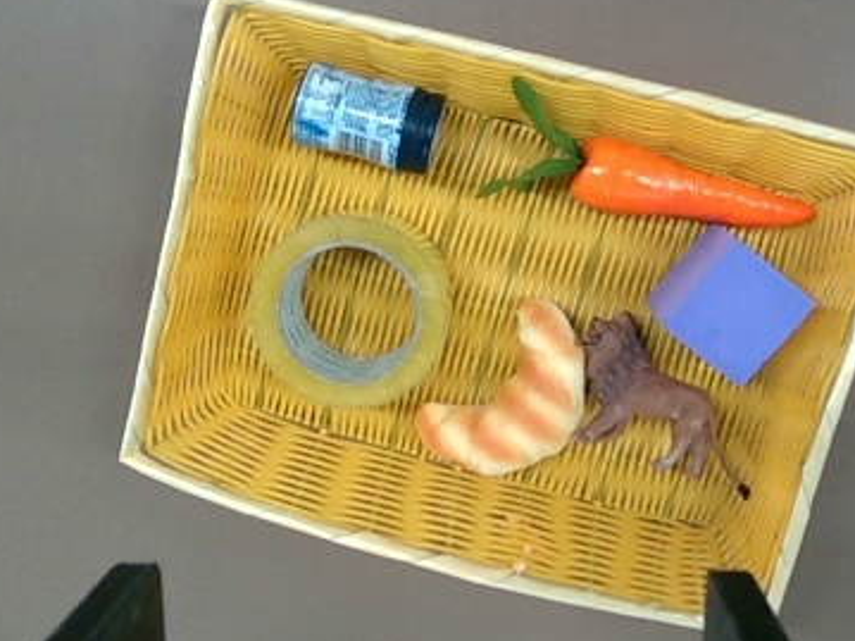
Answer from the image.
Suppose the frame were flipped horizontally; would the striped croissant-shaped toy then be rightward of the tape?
No.
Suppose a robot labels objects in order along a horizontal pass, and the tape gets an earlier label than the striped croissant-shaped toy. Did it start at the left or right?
Left.
